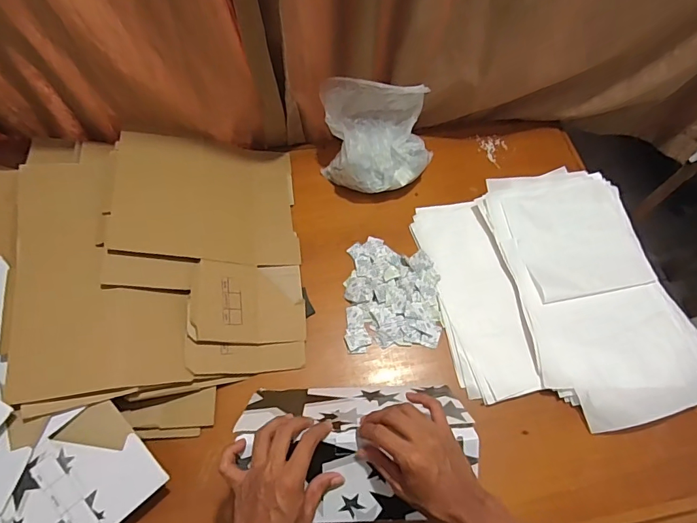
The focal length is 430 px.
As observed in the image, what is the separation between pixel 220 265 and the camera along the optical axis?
0.724 metres

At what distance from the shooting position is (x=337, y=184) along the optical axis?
86.5 cm

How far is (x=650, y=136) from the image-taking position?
1.022 m

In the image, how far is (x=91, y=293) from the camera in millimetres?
635

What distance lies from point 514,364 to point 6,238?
2.681 ft

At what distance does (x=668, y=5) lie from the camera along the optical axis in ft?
2.310

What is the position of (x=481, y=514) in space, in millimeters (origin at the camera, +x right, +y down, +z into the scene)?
(129, 245, 419)

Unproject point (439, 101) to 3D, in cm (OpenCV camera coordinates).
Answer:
(17.4, -30.6, 82.4)

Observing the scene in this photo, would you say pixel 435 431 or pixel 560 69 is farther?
pixel 560 69

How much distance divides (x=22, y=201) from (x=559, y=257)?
0.903 m

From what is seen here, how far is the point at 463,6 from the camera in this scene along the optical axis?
67.3cm

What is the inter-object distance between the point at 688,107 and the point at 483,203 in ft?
1.797

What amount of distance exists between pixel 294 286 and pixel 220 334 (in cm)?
14.9

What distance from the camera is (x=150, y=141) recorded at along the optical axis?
2.569 ft

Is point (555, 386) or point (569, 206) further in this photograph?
point (569, 206)

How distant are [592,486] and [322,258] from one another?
551 millimetres

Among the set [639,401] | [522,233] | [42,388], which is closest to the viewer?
[42,388]

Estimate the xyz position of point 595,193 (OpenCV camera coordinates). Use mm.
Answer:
(470, -130, 821)

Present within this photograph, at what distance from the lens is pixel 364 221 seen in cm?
83.8

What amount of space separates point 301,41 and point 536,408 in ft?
2.267

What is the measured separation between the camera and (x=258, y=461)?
0.452m

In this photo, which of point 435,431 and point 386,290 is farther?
point 386,290

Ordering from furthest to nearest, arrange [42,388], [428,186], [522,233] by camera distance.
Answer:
1. [428,186]
2. [522,233]
3. [42,388]
